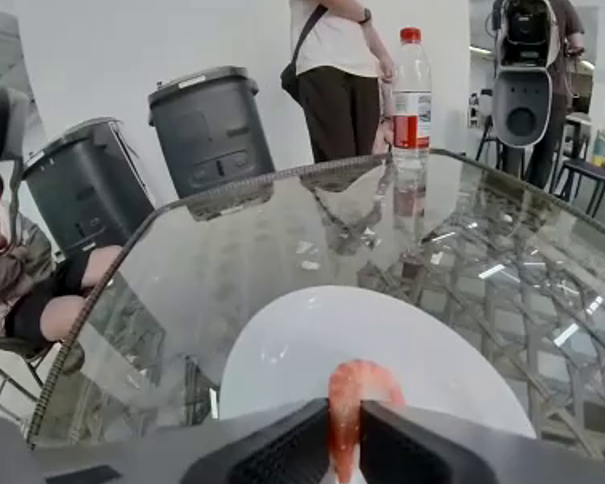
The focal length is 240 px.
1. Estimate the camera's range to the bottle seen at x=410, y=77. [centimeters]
I'd estimate 29.5 cm.
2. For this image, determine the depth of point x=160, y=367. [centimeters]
It's about 16.1 cm away.
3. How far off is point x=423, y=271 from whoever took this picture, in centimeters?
About 18.6 cm.
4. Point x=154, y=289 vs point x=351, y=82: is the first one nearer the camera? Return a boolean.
True
